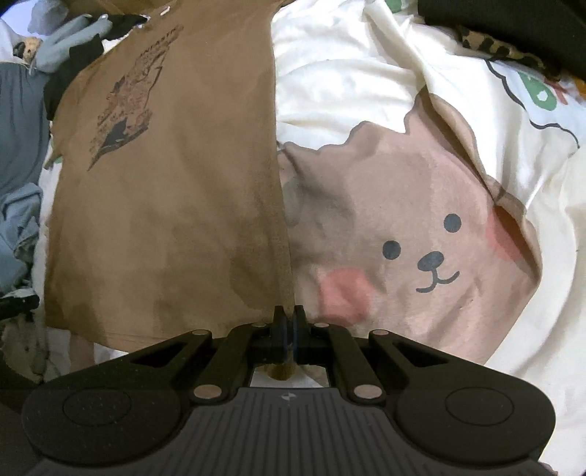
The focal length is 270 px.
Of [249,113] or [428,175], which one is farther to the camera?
[249,113]

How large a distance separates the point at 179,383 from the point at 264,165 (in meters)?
0.140

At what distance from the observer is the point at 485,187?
0.130 meters

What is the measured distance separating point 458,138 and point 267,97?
13.6 cm

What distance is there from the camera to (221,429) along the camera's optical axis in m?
0.045

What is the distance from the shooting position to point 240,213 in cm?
16.5

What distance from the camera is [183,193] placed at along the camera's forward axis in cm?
17.9

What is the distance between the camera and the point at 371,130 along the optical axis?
15.5cm

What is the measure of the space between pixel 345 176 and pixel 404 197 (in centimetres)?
3.7

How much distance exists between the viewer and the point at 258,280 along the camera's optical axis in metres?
0.155

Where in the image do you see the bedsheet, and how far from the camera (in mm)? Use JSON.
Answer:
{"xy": [366, 91], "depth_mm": 167}

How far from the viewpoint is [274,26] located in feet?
0.728

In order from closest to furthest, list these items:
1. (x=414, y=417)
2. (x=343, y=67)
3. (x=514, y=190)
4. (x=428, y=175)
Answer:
(x=414, y=417), (x=514, y=190), (x=428, y=175), (x=343, y=67)

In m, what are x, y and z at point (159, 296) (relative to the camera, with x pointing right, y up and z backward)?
(-0.095, -0.031, -0.172)

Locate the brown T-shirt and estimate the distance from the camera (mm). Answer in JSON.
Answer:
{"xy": [175, 204], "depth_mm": 180}

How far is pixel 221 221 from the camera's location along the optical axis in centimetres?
16.8

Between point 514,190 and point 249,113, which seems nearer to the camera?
point 514,190

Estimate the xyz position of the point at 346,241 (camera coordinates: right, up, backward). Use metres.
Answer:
(0.031, 0.006, -0.161)

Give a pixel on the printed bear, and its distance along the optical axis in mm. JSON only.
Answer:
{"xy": [421, 238], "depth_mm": 144}

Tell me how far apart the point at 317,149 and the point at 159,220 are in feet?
0.406
